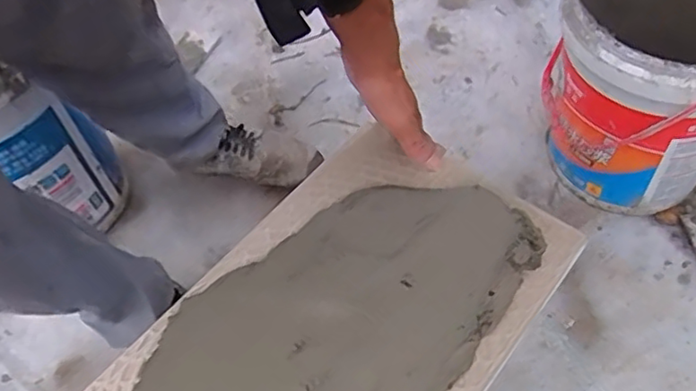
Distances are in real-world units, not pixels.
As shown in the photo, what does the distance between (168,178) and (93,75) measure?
0.371 meters

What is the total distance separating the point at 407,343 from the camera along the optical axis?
511mm

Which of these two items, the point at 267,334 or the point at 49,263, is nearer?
the point at 267,334

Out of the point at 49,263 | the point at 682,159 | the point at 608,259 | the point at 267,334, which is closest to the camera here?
the point at 267,334

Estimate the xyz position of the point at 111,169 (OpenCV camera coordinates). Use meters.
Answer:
(-0.384, -0.040, 1.088)

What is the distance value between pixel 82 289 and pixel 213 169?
429 mm

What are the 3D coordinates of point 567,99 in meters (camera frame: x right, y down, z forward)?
(0.341, -0.150, 0.908)

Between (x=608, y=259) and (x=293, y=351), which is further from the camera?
(x=608, y=259)

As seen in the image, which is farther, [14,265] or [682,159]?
[682,159]

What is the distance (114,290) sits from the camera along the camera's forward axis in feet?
2.403

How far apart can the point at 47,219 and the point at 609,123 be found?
70.1cm

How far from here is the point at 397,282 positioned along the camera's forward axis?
553 millimetres

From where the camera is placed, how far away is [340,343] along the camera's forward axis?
525mm

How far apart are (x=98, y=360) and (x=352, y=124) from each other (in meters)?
0.583

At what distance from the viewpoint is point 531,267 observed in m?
0.534

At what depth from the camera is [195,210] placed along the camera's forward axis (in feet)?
3.552

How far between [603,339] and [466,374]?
1.505 feet

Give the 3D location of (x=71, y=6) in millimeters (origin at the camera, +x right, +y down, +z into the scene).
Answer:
(-252, -174, 630)

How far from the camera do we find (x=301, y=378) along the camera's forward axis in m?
0.514

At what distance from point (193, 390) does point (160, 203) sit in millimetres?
619

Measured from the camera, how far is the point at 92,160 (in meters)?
1.033

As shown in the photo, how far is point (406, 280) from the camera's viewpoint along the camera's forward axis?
551 millimetres

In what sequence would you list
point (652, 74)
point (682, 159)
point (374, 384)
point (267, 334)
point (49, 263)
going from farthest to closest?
point (682, 159) > point (652, 74) > point (49, 263) > point (267, 334) > point (374, 384)
